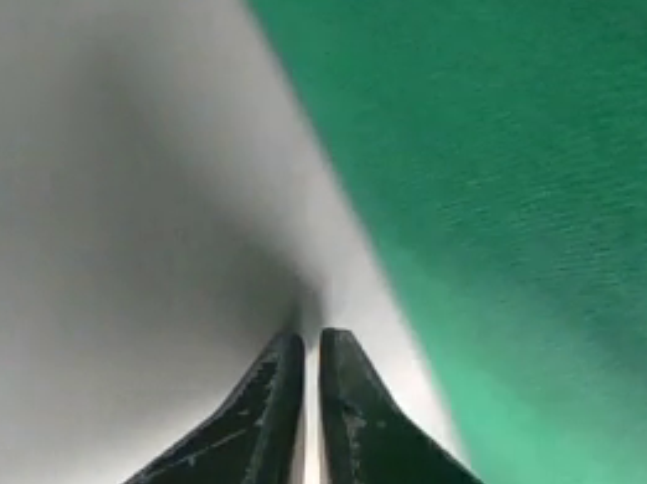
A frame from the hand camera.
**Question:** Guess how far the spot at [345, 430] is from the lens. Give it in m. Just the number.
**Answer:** 0.10

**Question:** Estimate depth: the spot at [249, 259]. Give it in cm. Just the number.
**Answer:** 14

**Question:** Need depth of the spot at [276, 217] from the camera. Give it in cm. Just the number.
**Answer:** 14

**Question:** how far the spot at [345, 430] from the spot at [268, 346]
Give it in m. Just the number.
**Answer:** 0.04

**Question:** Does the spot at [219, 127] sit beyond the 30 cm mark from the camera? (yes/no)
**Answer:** No

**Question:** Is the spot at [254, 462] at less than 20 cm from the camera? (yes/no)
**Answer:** Yes

